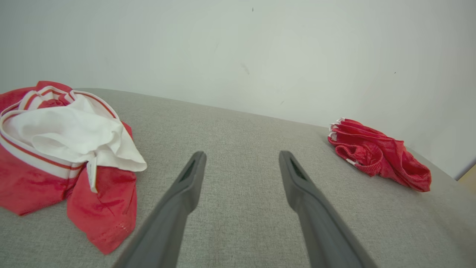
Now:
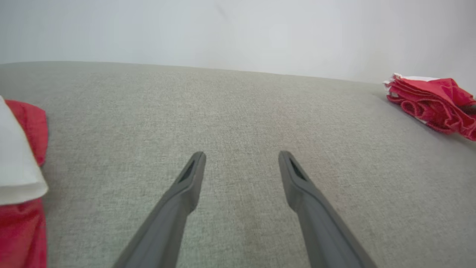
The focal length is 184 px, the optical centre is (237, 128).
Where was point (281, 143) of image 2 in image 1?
[272, 167]
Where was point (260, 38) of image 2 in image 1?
[273, 89]
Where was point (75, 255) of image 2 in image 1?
[153, 203]
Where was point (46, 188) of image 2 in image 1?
[146, 167]
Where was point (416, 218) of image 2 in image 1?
[357, 229]
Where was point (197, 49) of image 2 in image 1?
[223, 93]
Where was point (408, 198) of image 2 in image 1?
[355, 216]
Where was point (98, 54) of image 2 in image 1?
[149, 88]
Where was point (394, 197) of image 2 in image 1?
[344, 213]
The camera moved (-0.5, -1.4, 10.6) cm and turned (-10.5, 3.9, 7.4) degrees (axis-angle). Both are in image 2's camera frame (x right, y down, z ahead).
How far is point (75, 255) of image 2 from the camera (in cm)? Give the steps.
In image 1: (153, 203)
Lens distortion: too large to triangulate
Estimated depth ≈ 9.3 cm
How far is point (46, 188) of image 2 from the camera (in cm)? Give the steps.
In image 1: (146, 167)
Lens distortion: too large to triangulate
Estimated depth ≈ 9.3 cm
